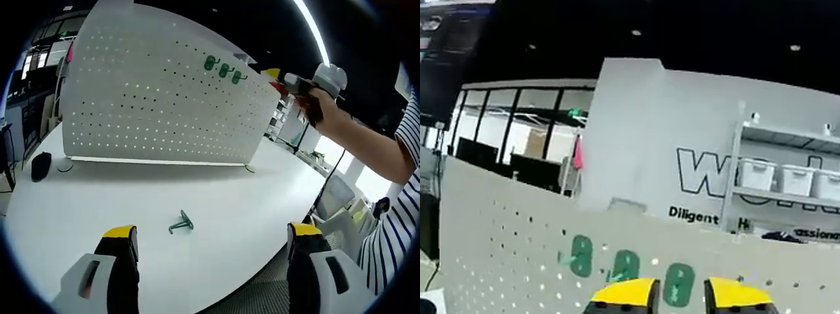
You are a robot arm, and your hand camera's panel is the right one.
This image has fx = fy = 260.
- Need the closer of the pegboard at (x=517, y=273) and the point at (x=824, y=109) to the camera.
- the pegboard at (x=517, y=273)
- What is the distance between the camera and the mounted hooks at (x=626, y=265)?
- 0.2 m
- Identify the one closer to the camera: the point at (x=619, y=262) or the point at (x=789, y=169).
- the point at (x=619, y=262)
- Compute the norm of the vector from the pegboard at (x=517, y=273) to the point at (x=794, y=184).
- 2.1 m
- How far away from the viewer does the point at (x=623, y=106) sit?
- 2.9 m
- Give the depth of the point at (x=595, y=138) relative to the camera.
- 3.0 m
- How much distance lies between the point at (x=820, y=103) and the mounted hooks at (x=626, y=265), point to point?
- 3.0 m
